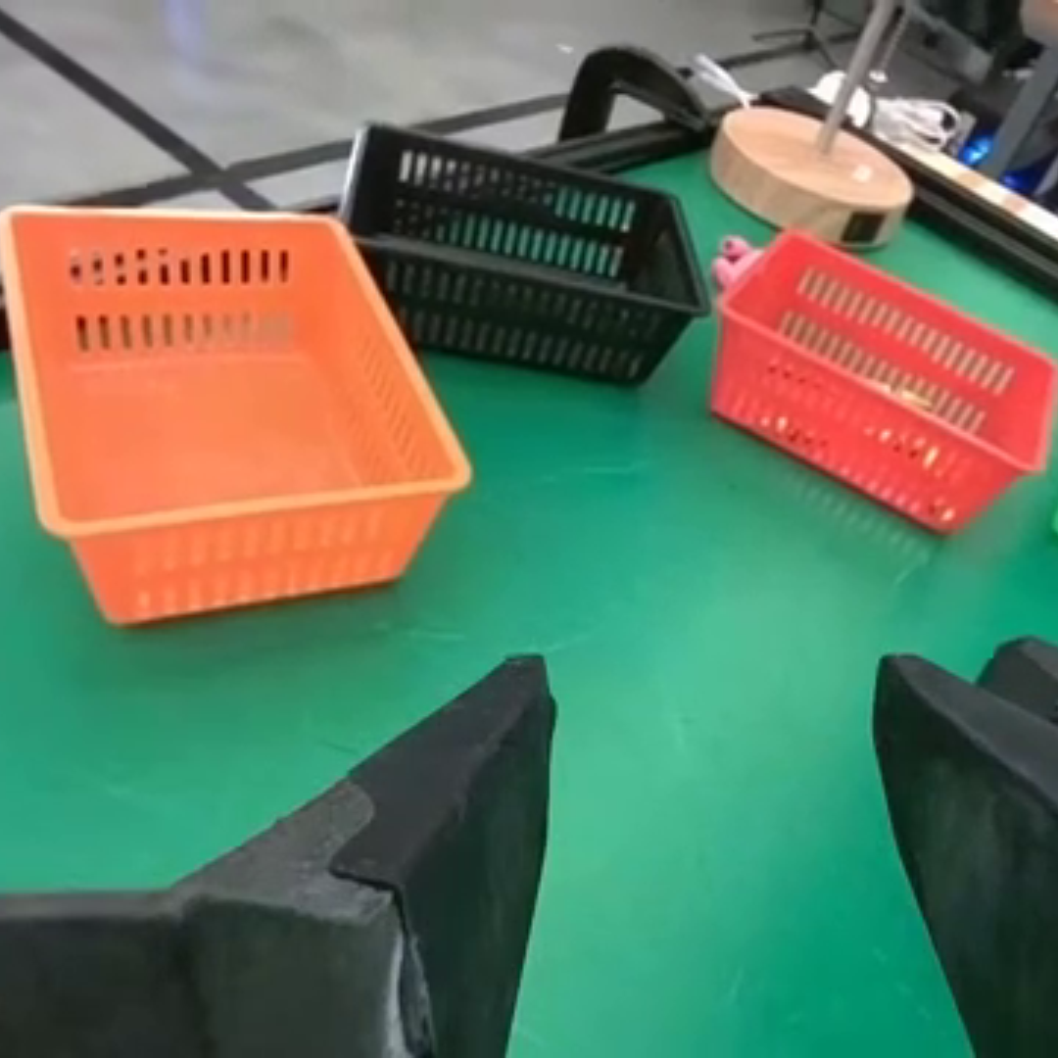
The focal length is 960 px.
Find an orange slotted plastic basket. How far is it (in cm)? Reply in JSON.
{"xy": [248, 459], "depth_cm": 34.5}
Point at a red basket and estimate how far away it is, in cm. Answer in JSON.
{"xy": [862, 409], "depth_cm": 41.5}
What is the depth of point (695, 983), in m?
0.268
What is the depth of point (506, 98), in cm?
230.5
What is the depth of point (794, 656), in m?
0.366
